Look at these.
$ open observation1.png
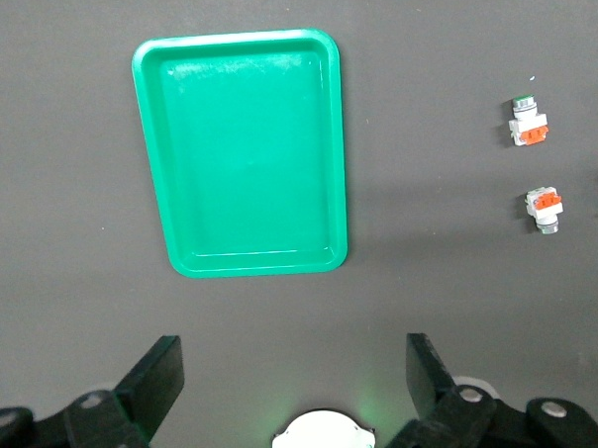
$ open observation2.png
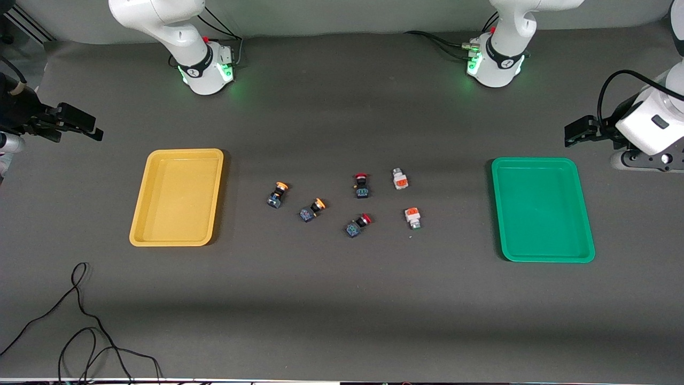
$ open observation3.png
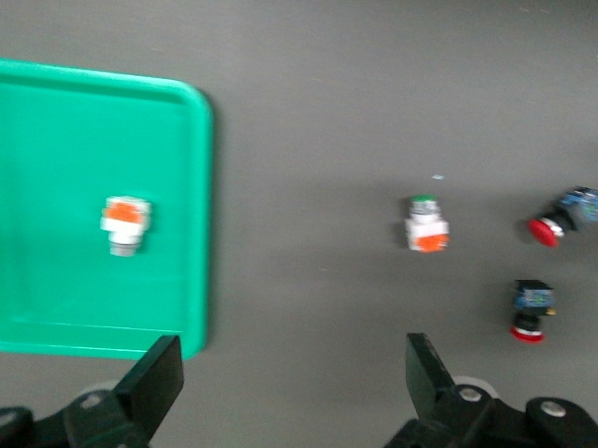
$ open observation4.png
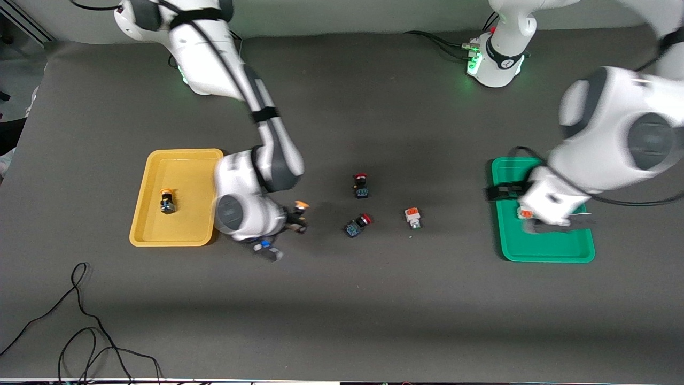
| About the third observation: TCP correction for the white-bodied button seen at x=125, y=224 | 20 cm to the left, 3 cm up |
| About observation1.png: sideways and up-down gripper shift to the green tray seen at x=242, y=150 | 10 cm to the left, 12 cm up |
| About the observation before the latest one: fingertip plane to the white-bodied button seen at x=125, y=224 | 26 cm |
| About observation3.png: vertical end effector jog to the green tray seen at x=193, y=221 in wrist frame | 3 cm up |
